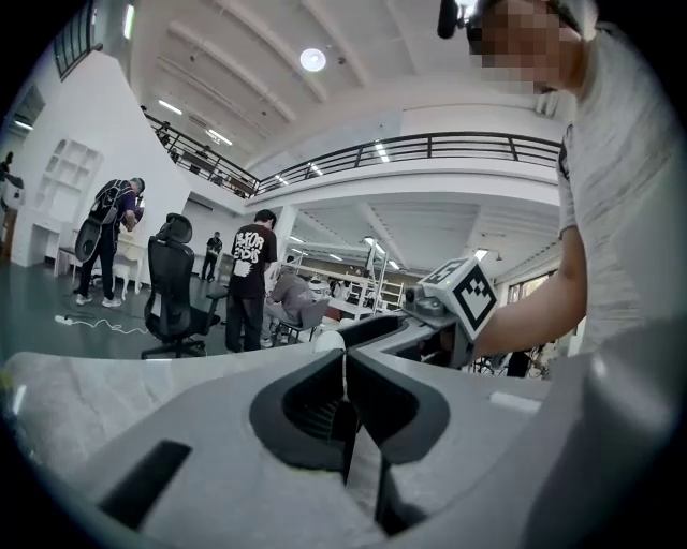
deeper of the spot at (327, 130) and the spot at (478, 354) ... spot at (327, 130)
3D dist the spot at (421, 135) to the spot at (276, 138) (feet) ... 19
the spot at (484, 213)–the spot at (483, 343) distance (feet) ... 9
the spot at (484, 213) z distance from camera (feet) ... 6
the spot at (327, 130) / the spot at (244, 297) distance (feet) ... 17
